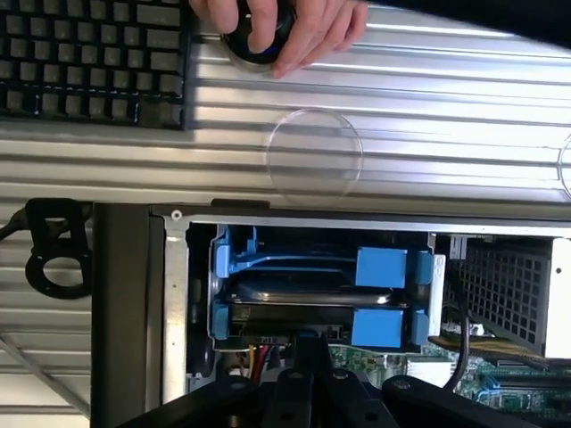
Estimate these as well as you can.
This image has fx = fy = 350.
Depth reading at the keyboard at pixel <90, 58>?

Approximately 29cm

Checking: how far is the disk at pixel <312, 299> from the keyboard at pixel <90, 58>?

Approximately 27cm

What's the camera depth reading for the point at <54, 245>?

Approximately 30cm

